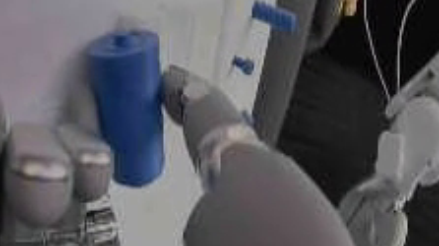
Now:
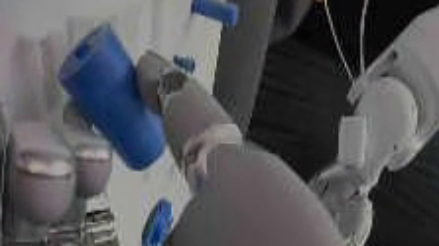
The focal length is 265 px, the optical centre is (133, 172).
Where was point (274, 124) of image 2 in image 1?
[300, 137]
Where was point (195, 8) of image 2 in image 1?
[257, 13]
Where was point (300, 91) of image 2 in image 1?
[327, 106]
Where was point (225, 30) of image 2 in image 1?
[274, 37]
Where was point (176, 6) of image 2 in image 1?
[239, 9]
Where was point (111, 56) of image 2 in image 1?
moved
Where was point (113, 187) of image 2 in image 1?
[171, 178]
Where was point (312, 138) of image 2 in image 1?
[338, 154]
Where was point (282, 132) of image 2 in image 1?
[309, 146]
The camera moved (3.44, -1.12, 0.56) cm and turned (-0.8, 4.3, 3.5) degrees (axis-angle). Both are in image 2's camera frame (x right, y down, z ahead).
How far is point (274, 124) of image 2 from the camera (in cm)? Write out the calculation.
In image 1: (300, 137)
Lens distortion: too large to triangulate
Depth by eye ≈ 141.3 cm
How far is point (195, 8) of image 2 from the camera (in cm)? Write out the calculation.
In image 1: (257, 13)
Lens distortion: too large to triangulate
Depth by eye ≈ 22.0 cm
